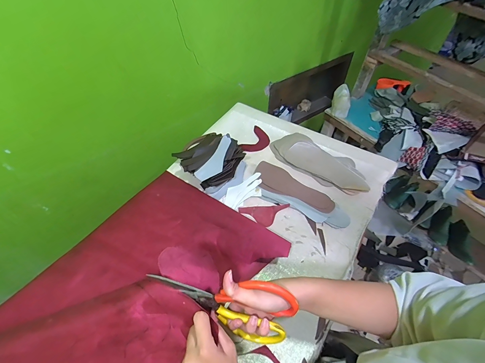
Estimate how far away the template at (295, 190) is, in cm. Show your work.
Edge pixels: (254, 171), (335, 204)
Actual size across the view ~ 26.2 cm
Size in the image = sqrt((335 - 254)**2 + (204 - 171)**2) = 87 px
Focal length ~ 260 px
Distance from the camera = focal length * actual size / size in the image = 260 * 26.2 / 87 = 78.3 cm
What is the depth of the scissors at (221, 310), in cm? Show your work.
Edge pixels: (147, 274), (285, 338)
Actual size across the view ~ 21.4 cm
Size in the image = sqrt((285 - 147)**2 + (338 - 274)**2) = 152 px
Distance from the camera = focal length * actual size / size in the image = 260 * 21.4 / 152 = 36.6 cm
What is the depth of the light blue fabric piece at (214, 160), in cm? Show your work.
Edge pixels: (230, 139), (198, 179)
Actual size across the view ~ 14.8 cm
Size in the image = sqrt((230 - 198)**2 + (179 - 139)**2) = 51 px
Distance from the camera = focal length * actual size / size in the image = 260 * 14.8 / 51 = 75.5 cm
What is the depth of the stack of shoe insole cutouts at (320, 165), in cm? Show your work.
Edge pixels: (273, 141), (370, 189)
Actual size across the view ~ 34.8 cm
Size in the image = sqrt((370 - 273)**2 + (189 - 141)**2) = 108 px
Distance from the camera = focal length * actual size / size in the image = 260 * 34.8 / 108 = 83.8 cm
